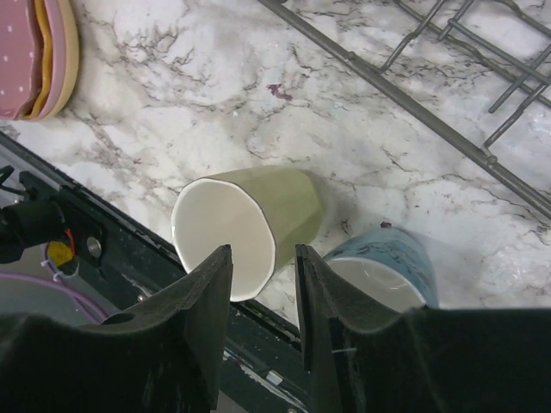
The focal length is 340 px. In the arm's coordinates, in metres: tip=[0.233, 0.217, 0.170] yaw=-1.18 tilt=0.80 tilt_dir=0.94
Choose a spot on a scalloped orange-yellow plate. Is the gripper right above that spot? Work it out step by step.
Scalloped orange-yellow plate: at (39, 103)
Where the gripper would land: (361, 196)
Error right in the picture ≈ -0.363 m
Error up in the picture ≈ 0.095 m
Picture right, in the arm's axes = (cos(yaw), sin(yaw)) = (cos(-1.18), sin(-1.18)) = (0.381, -0.925)
Picture up, in the arm's axes = (-sin(yaw), cos(yaw)) = (0.925, 0.381)
Move = error right × picture right + error up × picture up = -0.363 × (0.381, -0.925) + 0.095 × (0.925, 0.381) = (-0.050, 0.372) m
New position = tip + move = (0.233, 0.217) + (-0.050, 0.372) = (0.183, 0.589) m
Length of the move = √((-0.050)² + 0.372²) = 0.375 m
Lined up (within 0.02 m)? 0.375 ≥ 0.02, so no
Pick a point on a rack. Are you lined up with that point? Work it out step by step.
Rack: at (480, 155)
Where the gripper would land: (361, 196)
Error right in the picture ≈ 0.084 m
Error up in the picture ≈ 0.034 m
Picture right, in the arm's axes = (cos(yaw), sin(yaw)) = (cos(-1.18), sin(-1.18)) = (0.381, -0.925)
Picture up, in the arm's axes = (-sin(yaw), cos(yaw)) = (0.925, 0.381)
Move = error right × picture right + error up × picture up = 0.084 × (0.381, -0.925) + 0.034 × (0.925, 0.381) = (0.063, -0.065) m
New position = tip + move = (0.233, 0.217) + (0.063, -0.065) = (0.296, 0.152) m
Length of the move = √(0.063² + (-0.065)²) = 0.091 m
Lined up (within 0.02 m)? 0.091 ≥ 0.02, so no
